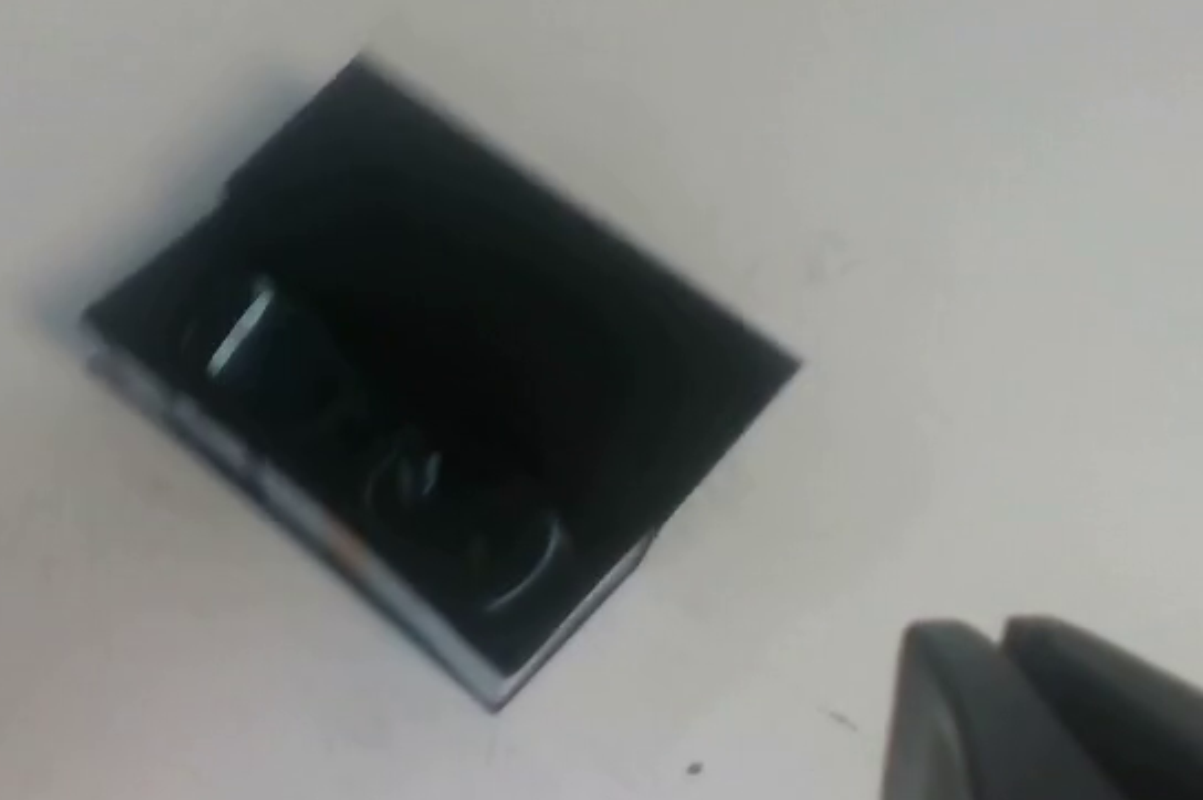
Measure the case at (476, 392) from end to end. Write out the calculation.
Physical span: about 16.4 cm
Opposite edges: (228, 181), (651, 541)
Span in the image = sqrt((651 - 228)^2 + (541 - 181)^2) = 555 px
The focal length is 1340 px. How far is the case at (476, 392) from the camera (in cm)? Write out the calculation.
Depth = focal length * physical span / span in the image = 1340 * 16.4 / 555 = 39.6 cm
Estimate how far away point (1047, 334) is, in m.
0.447
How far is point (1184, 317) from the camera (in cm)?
45.3
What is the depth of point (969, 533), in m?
0.417
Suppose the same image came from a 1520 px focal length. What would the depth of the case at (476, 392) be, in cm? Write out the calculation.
Depth = focal length * physical span / span in the image = 1520 * 16.4 / 555 = 44.9 cm
